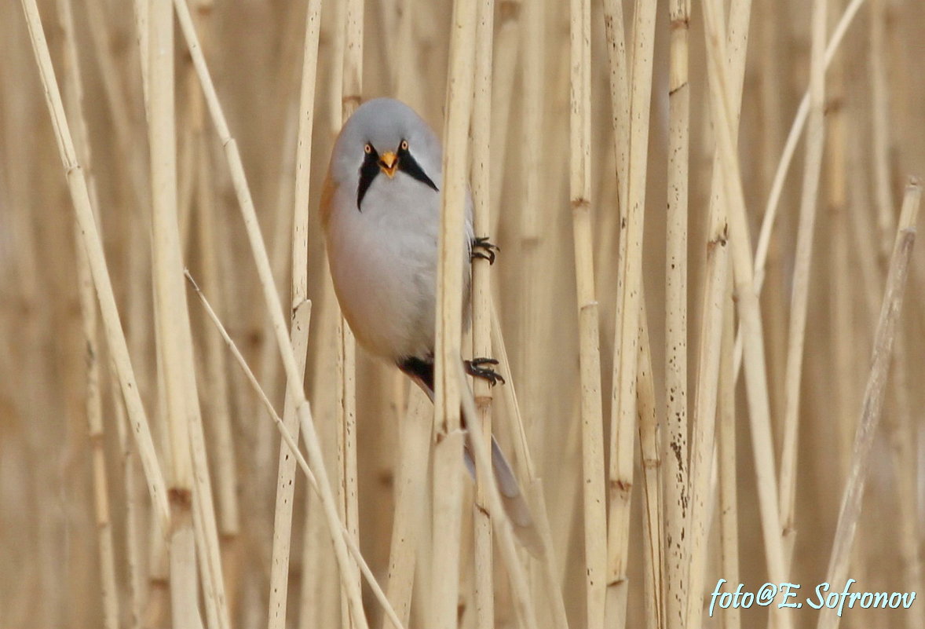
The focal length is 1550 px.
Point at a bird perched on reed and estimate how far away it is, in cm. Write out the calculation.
Position in the image: (399, 254)
Edge pixels: (358, 109), (528, 542)
Apparent size = √((528 − 358)² + (542 − 109)²) = 465 px
Physical size ≈ 14.0 cm
Distance = focal length × physical size / apparent size = 1550 × 14.0 / 465 = 46.7 cm
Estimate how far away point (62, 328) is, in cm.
61.9
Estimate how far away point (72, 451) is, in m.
0.62
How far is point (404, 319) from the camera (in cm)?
47.7
